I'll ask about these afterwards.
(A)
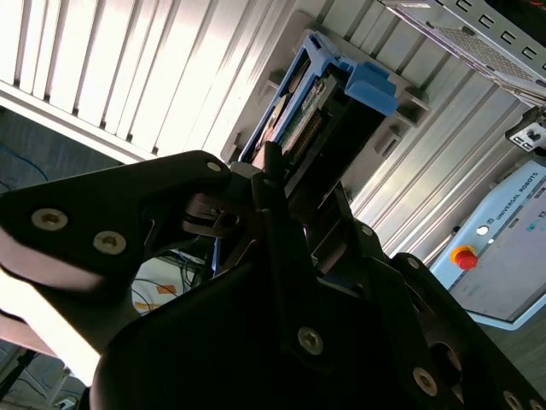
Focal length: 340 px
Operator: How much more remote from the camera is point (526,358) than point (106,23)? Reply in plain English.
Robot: Point (526,358) is farther from the camera than point (106,23) by 161.0cm.
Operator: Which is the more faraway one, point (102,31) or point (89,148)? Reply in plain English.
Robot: Out of point (102,31) and point (89,148), the one further from the camera is point (89,148).
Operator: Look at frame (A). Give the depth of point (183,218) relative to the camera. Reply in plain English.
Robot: The range from the camera to point (183,218) is 10.4cm.
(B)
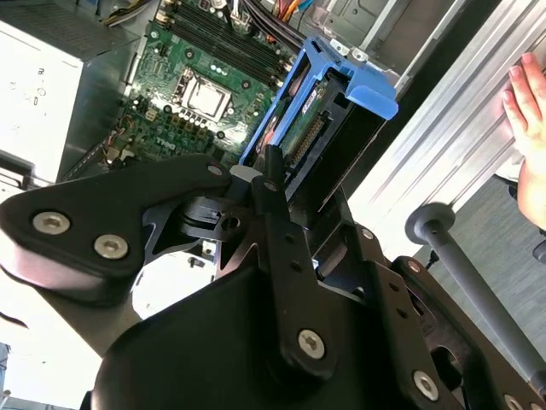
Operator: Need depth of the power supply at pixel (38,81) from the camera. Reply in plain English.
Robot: The camera is separated from the power supply at pixel (38,81) by 27.6cm.
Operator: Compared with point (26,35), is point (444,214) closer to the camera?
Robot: no
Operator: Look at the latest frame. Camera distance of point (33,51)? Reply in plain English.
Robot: The photo places point (33,51) at a depth of 26.4cm.
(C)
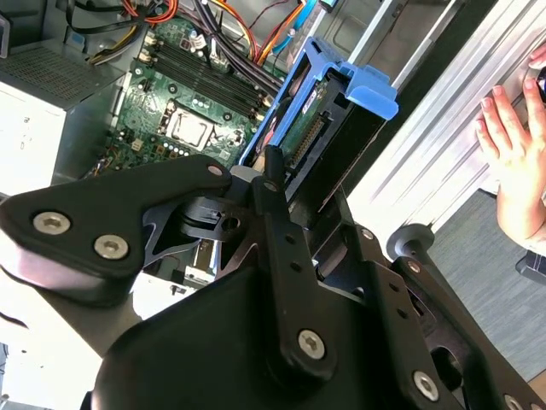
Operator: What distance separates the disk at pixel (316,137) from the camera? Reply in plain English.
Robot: The depth of the disk at pixel (316,137) is 13.1cm.
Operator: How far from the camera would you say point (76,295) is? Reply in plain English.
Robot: Relative to the camera, point (76,295) sits at a depth of 6.4cm.
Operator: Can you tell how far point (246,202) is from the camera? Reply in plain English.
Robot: Point (246,202) has a depth from the camera of 11.2cm.
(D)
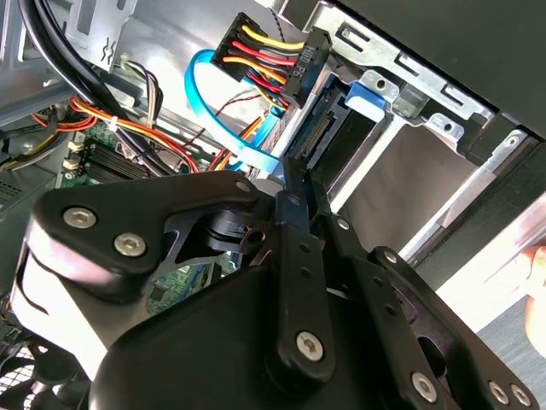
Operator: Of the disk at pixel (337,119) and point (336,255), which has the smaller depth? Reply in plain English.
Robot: In the depth comparison of the disk at pixel (337,119) and point (336,255), the closer one is point (336,255).
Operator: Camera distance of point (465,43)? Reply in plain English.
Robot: From where the picture was taken, point (465,43) is about 11.5cm away.
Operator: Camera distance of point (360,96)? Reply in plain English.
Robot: From the look of it, point (360,96) is 13.7cm from the camera.
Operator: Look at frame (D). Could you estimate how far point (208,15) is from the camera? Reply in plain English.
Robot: The z-distance from the camera to point (208,15) is 26.7cm.
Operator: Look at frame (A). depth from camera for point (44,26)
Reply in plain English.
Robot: Seen from the camera, point (44,26) lies at a depth of 41.4cm.
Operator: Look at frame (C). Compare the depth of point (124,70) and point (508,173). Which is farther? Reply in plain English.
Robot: Of point (124,70) and point (508,173), the one farther from the camera is point (508,173).
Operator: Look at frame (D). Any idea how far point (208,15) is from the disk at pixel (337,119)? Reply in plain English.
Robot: From point (208,15) to the disk at pixel (337,119) it is 17.9cm.
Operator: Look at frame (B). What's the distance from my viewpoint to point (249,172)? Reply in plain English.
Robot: The estimated depth of point (249,172) from the camera is 12.7cm.
